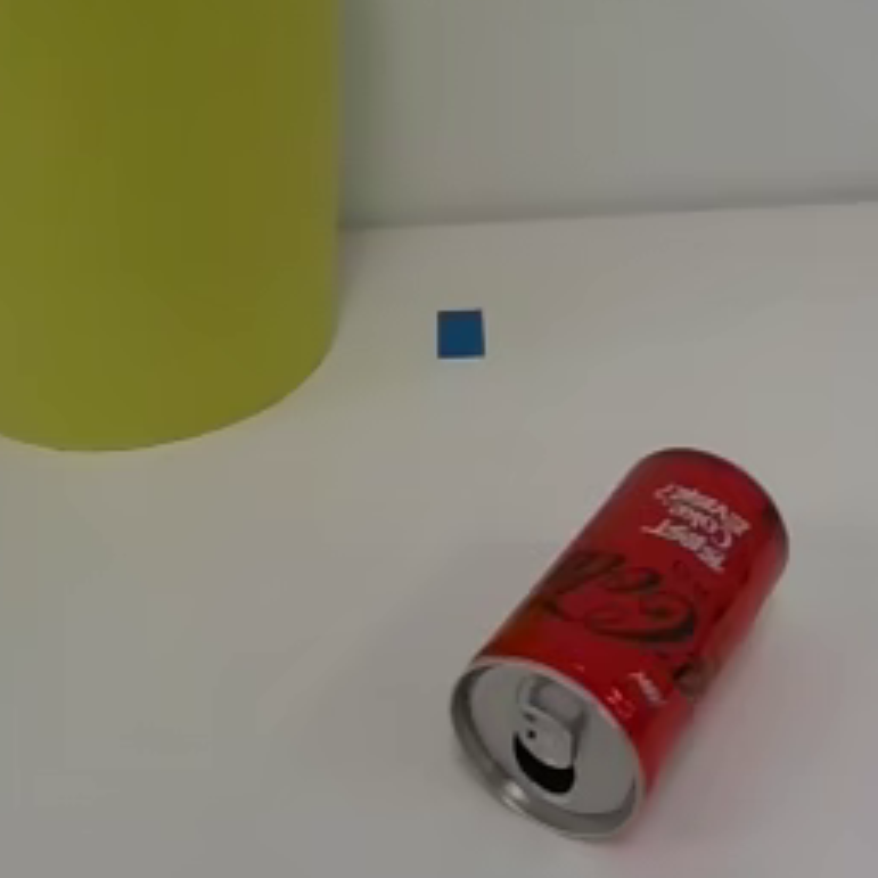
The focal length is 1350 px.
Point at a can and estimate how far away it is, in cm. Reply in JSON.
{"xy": [582, 695], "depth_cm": 31.0}
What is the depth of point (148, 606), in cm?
41.6
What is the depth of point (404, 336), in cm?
55.8
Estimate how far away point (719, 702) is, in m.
0.37
